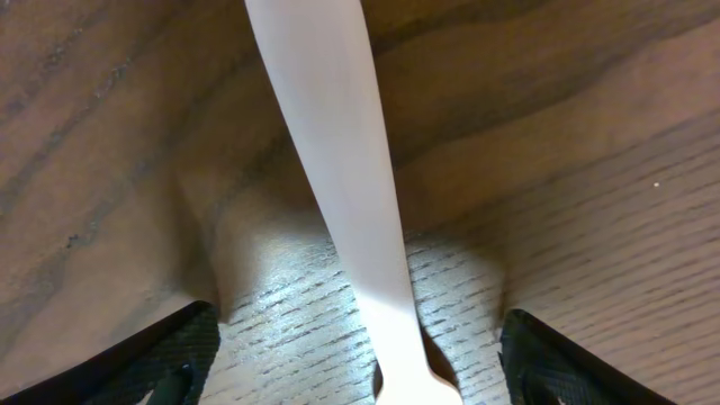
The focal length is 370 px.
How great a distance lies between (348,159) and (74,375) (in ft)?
0.20

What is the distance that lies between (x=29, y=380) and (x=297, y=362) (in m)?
0.08

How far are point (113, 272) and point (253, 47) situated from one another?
2.76 inches

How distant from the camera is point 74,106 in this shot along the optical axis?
83mm

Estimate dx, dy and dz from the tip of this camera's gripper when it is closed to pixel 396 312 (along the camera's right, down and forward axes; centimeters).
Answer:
(1.1, -0.5, 0.2)

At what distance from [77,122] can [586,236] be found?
0.416 ft

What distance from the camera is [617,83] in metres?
0.08

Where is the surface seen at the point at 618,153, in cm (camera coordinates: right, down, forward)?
(6.1, -1.1, 8.5)

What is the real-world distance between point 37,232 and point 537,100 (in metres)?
0.13

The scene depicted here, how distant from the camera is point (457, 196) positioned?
8.9 cm

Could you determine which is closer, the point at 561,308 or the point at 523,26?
the point at 523,26

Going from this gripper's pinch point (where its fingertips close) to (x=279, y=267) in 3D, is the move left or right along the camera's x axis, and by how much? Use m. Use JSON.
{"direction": "left", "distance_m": 0.020}

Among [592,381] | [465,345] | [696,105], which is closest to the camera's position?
[592,381]

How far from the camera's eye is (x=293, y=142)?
85 millimetres

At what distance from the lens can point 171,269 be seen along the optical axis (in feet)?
0.32

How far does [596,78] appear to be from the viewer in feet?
0.26

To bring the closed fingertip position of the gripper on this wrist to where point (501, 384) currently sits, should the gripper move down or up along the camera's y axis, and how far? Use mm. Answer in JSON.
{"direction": "down", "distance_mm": 19}

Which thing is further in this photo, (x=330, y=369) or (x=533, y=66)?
(x=330, y=369)

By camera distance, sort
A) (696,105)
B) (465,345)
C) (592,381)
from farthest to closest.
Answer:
1. (465,345)
2. (696,105)
3. (592,381)

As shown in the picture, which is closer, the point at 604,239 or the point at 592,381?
the point at 592,381

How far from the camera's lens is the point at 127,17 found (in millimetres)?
77

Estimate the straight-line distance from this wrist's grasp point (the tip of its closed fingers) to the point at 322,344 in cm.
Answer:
1.4

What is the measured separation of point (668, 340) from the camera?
0.332 feet

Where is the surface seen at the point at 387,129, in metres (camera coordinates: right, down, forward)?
(0.007, -0.016, 0.084)

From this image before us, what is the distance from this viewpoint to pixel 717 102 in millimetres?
81

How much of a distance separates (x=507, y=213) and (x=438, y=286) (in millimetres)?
26

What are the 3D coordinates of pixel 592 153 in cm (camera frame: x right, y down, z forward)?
(5.5, -1.1, 8.5)
